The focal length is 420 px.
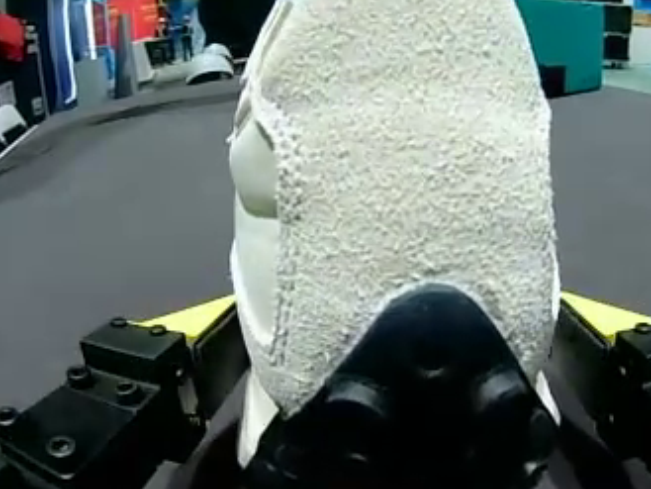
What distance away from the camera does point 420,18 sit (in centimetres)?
6.5

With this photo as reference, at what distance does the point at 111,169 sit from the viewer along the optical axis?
15.09 inches

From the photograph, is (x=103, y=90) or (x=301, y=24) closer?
(x=301, y=24)

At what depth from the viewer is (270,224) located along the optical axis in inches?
3.21

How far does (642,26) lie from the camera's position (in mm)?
4693

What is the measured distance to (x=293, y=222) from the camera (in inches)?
2.97

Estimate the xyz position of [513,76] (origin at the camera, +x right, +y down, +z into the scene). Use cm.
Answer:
(3.4, -3.0, 6.6)

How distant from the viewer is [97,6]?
219.88 inches

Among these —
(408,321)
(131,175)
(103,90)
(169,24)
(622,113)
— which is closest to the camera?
(408,321)

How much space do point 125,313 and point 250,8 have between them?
6320 mm

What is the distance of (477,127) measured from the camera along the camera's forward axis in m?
0.067

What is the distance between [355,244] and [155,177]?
12.63 inches

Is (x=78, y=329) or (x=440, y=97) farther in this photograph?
(x=78, y=329)

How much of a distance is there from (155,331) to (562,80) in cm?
59.0

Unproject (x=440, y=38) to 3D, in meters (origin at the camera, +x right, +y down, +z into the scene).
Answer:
(0.020, -0.036, 0.065)

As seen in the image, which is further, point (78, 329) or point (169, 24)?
point (169, 24)

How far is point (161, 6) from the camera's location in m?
6.135

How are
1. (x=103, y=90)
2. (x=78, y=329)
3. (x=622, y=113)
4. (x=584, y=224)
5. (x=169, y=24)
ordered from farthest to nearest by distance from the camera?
(x=169, y=24) → (x=103, y=90) → (x=622, y=113) → (x=584, y=224) → (x=78, y=329)

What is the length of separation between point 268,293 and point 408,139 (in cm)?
3.9

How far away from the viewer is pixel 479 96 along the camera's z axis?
6.6 cm

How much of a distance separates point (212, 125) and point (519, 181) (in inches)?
19.16

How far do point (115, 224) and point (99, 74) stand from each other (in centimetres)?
587.1

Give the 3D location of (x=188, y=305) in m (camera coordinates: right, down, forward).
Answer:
(-0.063, 0.030, 0.187)
